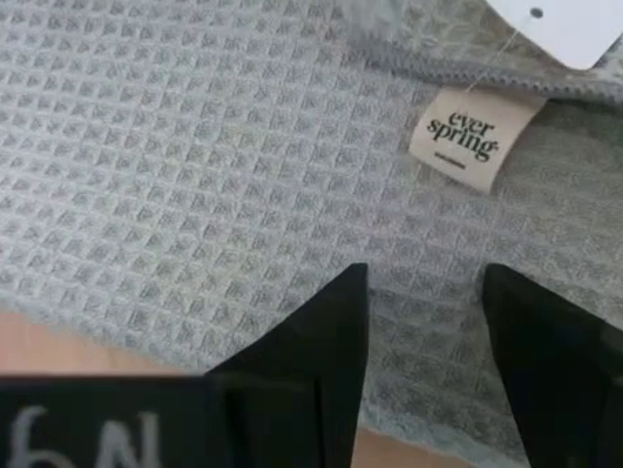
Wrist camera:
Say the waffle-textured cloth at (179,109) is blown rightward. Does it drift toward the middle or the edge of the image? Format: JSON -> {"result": "the middle"}
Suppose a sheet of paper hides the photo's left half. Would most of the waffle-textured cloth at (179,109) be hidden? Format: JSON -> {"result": "yes"}
